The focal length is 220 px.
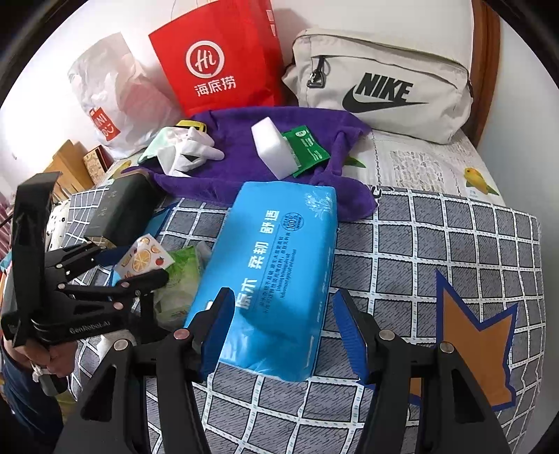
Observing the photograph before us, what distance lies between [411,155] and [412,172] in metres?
0.04

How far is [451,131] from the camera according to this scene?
0.26 m

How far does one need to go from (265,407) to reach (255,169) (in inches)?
10.97

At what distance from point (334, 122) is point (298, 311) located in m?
0.29

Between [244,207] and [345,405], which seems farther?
[244,207]

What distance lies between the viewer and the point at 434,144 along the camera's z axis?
285mm

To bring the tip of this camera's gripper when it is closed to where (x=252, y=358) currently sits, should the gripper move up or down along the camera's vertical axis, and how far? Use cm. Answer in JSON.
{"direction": "down", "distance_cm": 3.6}

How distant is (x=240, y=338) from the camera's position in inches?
4.73

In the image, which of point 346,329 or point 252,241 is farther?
point 252,241

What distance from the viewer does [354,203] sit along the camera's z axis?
21.6 cm

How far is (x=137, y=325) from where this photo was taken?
184mm

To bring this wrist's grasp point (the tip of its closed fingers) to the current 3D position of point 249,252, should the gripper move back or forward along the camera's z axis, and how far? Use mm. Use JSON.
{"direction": "forward", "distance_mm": 23}

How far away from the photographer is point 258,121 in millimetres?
358

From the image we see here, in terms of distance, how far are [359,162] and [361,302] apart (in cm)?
19.3

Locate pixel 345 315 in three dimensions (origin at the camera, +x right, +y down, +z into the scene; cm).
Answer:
(3.0, 3.8, 9.6)

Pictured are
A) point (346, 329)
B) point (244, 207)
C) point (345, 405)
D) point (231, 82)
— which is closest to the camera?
point (346, 329)

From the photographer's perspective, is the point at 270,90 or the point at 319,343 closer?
the point at 319,343

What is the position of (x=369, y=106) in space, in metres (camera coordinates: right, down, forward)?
(0.137, -0.210, 0.278)

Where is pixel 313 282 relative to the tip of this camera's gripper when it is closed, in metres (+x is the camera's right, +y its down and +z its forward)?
(0.018, -0.008, 0.006)

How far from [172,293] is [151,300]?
1.75 inches

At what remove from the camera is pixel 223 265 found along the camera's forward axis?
0.501 ft

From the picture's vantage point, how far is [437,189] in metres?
0.23

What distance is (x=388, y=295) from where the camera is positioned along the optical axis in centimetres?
17.3

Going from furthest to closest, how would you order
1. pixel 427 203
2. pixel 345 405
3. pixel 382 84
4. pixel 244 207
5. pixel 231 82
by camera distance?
pixel 231 82 → pixel 382 84 → pixel 427 203 → pixel 244 207 → pixel 345 405

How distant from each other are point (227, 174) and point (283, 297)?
22.1cm

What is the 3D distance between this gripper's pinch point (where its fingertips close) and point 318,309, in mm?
24

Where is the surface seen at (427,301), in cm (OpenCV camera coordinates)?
(13.3, 5.9, 16.2)
